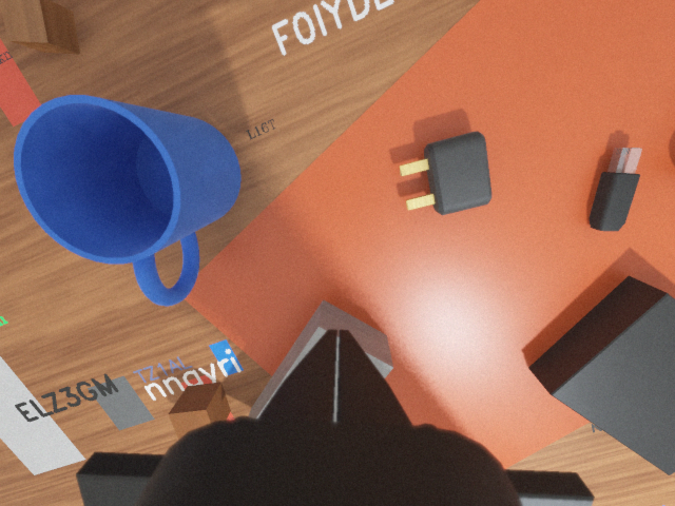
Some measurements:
> In the camera's picture, would you move the gripper up or down to point at the mug at column 124, row 183?
Up
> What does the arm have to do, in the gripper's frame, to bring its fingertips to the block at column 199, row 407? A rough figure will do.
Left: 11cm; down: 11cm; forward: 8cm
> Estimate how much forward motion is left before the fingertips draw level with the plug at column 616, row 191. A rough figure will do.
8cm
